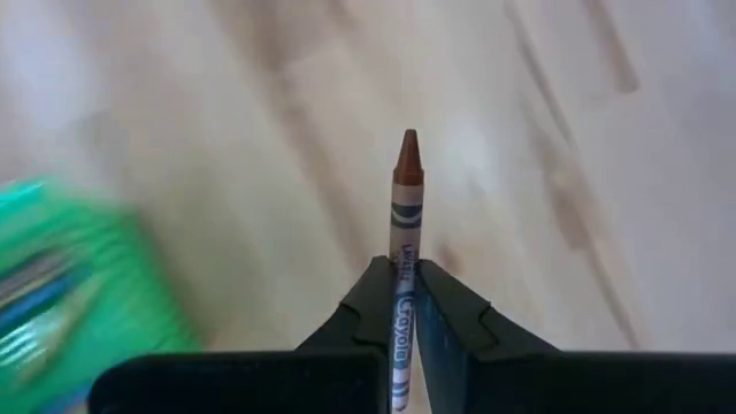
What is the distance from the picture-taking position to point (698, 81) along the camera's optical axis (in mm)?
185

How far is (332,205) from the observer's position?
189 millimetres

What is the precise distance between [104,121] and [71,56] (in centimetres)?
3.7

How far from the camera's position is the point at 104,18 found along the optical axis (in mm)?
189

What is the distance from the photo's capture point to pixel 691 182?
0.609 feet

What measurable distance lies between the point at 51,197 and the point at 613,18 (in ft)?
0.984

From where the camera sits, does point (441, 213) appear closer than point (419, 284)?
No

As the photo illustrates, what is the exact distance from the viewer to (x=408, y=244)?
0.097 meters

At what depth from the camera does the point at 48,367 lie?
0.189 meters

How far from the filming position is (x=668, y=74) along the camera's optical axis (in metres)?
0.185

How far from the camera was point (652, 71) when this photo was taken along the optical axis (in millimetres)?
185

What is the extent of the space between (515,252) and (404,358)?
11.1 centimetres

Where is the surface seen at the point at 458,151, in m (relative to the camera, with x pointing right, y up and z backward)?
(0.044, 0.030, -0.187)

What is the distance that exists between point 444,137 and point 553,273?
0.088 m

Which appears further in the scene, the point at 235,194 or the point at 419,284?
the point at 235,194

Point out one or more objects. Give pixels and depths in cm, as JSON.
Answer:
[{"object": "brown crayon", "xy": [405, 219], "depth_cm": 9.5}]

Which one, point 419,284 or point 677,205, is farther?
point 677,205

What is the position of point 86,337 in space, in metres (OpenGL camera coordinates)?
(-0.145, -0.065, -0.188)
